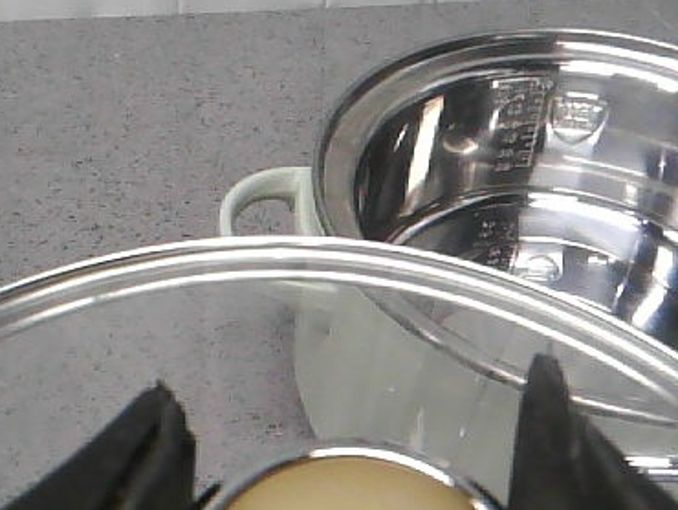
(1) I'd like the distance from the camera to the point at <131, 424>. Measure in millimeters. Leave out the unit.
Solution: 106
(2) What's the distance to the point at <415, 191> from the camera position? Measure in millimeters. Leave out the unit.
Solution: 437
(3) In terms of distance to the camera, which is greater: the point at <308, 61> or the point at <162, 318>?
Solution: point at <308, 61>
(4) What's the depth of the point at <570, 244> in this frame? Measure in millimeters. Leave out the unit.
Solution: 462
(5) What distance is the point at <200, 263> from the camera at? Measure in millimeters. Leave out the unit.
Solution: 192
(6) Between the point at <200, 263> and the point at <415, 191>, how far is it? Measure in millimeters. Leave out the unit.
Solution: 256
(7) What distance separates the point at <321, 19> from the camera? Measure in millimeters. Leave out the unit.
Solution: 714
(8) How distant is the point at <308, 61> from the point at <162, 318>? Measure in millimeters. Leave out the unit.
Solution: 279
